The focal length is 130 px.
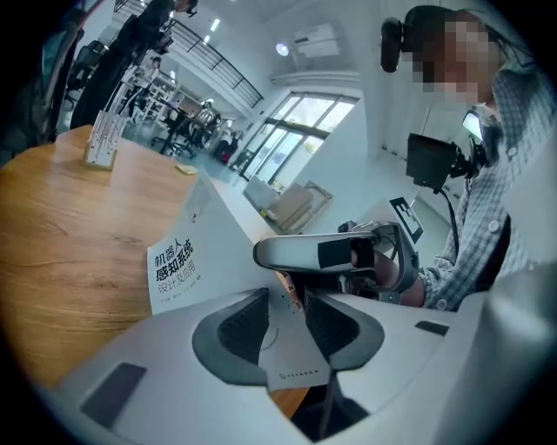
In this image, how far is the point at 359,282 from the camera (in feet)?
0.39

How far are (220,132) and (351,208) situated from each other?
4.81 meters

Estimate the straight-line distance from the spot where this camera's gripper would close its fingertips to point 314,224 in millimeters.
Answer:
2672

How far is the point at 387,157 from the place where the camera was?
2.12 m

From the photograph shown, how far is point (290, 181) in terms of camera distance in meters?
3.46

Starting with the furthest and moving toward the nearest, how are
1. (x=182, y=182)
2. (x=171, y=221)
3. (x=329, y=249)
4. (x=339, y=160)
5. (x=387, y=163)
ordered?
(x=339, y=160) → (x=387, y=163) → (x=182, y=182) → (x=171, y=221) → (x=329, y=249)

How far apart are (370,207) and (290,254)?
2719 millimetres

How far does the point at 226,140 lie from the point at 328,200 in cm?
417.6

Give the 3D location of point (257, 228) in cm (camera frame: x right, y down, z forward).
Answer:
(-12.0, 2.6, 61.3)

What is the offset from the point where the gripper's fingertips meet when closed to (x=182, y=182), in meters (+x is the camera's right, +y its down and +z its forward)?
(-0.411, -0.214, 0.334)

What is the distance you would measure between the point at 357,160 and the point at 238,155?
4081 millimetres

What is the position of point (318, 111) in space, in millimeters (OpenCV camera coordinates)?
(1106, -3478, 3324)

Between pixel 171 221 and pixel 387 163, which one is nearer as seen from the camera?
pixel 171 221

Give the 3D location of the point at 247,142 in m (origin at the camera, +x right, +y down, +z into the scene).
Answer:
(-1.315, -3.009, 4.432)

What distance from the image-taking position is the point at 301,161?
134.21 inches

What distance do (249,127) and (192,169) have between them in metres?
5.28

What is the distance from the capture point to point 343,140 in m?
2.66

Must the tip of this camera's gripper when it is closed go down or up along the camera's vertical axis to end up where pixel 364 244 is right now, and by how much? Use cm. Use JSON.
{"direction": "up", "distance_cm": 3.4}

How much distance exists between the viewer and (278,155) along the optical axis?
3.83 meters

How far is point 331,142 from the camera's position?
9.247ft

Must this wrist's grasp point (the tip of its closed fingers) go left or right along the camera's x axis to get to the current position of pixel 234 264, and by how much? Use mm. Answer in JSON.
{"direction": "left", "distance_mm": 51}

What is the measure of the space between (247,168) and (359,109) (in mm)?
3847

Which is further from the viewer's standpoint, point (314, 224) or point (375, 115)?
point (314, 224)

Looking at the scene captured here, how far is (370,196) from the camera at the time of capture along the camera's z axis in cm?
224.8

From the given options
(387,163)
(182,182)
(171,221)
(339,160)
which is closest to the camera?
(171,221)

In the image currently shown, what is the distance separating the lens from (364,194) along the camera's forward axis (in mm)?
2310

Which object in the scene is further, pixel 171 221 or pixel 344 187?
pixel 344 187
